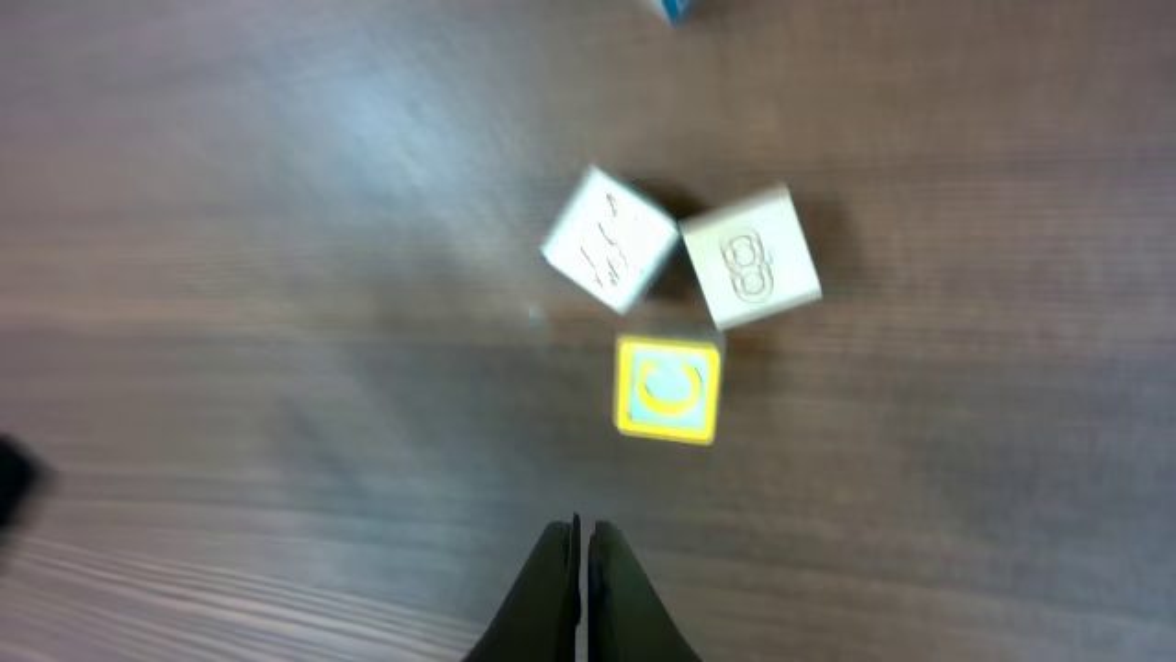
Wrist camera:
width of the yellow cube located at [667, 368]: 1 inch
